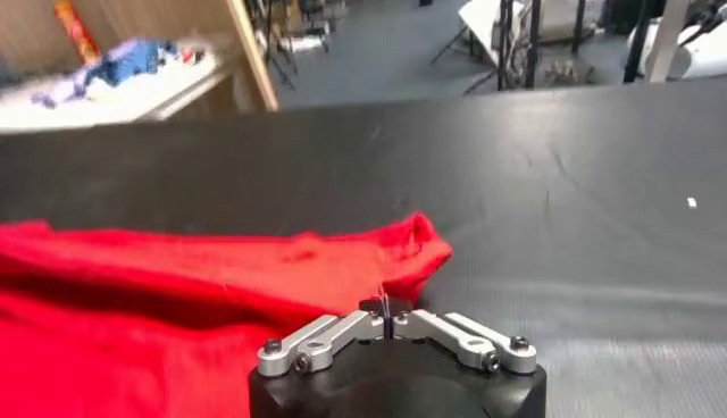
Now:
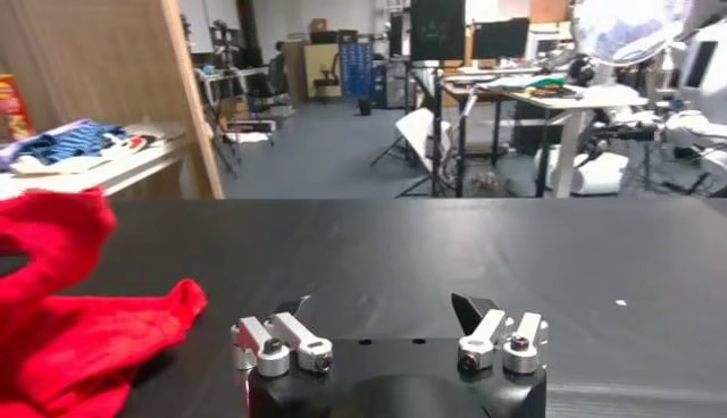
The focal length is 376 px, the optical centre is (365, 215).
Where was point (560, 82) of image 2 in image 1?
out of view
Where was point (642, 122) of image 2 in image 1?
out of view
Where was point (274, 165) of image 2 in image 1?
[330, 71]
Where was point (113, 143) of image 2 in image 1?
[166, 59]
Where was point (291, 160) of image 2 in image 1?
[347, 64]
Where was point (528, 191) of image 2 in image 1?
[615, 80]
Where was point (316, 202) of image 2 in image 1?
[360, 106]
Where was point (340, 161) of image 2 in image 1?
[398, 62]
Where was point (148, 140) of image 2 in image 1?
[197, 54]
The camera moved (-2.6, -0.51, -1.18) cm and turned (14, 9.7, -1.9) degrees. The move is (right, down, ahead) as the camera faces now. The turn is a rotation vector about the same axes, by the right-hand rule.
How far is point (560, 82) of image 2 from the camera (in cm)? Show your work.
Same point in image 1: out of view, so can't triangulate
Depth by eye ≈ 159.5 cm
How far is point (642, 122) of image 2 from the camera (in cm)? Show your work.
Same point in image 1: out of view, so can't triangulate
Depth by eye ≈ 123.9 cm
